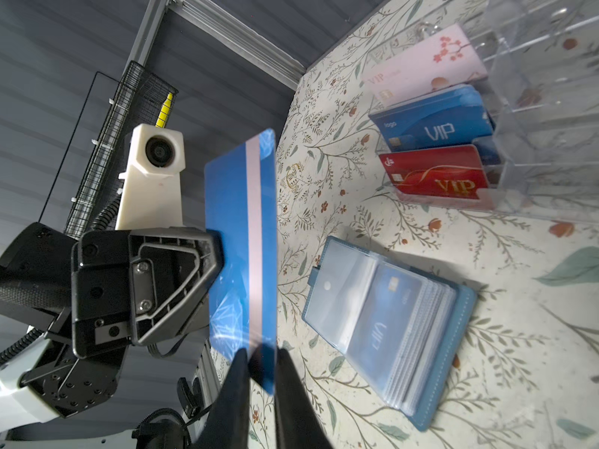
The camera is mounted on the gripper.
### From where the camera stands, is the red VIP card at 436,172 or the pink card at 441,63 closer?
The pink card, it seems.

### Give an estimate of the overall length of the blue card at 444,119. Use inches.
Estimated 3.2 inches.

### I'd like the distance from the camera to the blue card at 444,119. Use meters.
It's about 0.182 meters away.

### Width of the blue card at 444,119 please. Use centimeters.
Just about 4.1 centimeters.

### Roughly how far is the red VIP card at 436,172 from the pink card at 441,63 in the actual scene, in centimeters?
Somewhere around 7.5 centimeters.

